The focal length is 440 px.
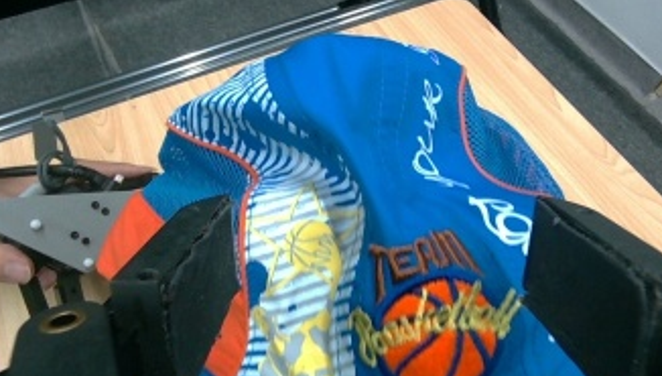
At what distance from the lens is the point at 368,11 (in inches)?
58.31

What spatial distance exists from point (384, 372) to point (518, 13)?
1677mm

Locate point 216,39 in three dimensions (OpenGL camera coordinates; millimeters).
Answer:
(-364, 472, -1420)

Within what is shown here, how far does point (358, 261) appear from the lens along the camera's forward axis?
0.380ft

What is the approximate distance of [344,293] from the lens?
119mm

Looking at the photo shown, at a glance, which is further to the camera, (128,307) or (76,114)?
(76,114)

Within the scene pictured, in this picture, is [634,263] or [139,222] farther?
[139,222]

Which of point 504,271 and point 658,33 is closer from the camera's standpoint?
point 504,271

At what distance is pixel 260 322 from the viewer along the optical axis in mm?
132

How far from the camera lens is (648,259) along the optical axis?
67 millimetres

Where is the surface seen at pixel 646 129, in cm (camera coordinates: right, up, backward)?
(92.6, 17.3, -126.3)

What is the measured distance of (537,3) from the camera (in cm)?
152.5

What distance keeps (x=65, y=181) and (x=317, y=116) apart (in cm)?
23.3

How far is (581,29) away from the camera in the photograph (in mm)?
1443

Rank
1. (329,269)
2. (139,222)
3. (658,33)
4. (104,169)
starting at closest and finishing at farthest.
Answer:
(329,269), (139,222), (104,169), (658,33)

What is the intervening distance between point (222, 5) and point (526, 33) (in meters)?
1.031

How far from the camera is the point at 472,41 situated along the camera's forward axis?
54.3 centimetres

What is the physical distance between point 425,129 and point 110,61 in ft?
4.718

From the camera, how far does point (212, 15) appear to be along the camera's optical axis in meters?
1.477

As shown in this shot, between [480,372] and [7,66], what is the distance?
64.15 inches

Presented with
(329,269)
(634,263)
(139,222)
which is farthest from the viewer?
(139,222)

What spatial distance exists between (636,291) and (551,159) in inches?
17.03

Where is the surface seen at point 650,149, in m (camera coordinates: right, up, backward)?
(0.913, 0.110, -1.227)
